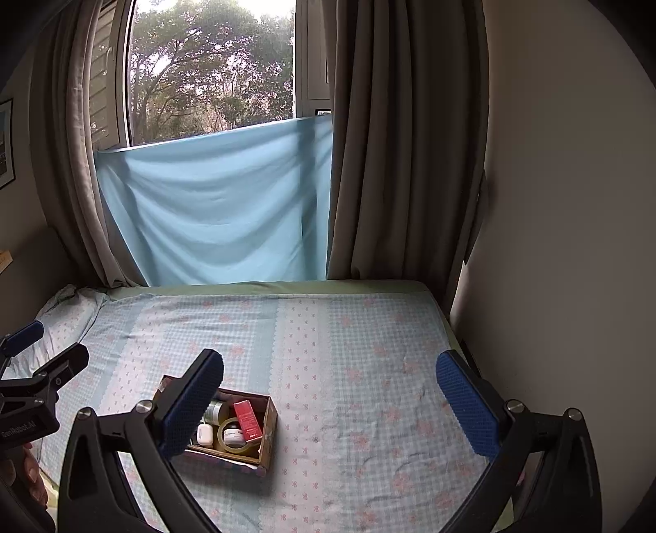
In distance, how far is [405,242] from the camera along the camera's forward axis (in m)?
0.984

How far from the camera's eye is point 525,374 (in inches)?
21.87

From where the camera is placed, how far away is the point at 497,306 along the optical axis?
738mm

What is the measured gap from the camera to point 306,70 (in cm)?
73.0

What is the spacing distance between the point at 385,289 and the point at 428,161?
0.519 m

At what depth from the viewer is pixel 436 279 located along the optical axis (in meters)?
1.021

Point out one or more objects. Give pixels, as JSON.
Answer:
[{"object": "wall", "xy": [574, 246]}]

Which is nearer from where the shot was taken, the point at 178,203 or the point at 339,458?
the point at 339,458

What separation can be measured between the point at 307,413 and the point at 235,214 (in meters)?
0.883

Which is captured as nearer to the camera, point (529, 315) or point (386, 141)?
point (529, 315)

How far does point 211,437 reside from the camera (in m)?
0.483

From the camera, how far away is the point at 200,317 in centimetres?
85.1

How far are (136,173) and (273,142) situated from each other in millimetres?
714

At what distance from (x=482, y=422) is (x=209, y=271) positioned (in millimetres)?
1343

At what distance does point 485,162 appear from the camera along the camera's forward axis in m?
0.714

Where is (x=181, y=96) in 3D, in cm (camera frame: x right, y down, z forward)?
(-65.0, -81.4, 74.5)

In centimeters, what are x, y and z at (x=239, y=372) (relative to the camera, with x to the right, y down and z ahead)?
(-26.3, 27.3, 68.1)

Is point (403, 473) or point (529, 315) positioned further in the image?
point (529, 315)
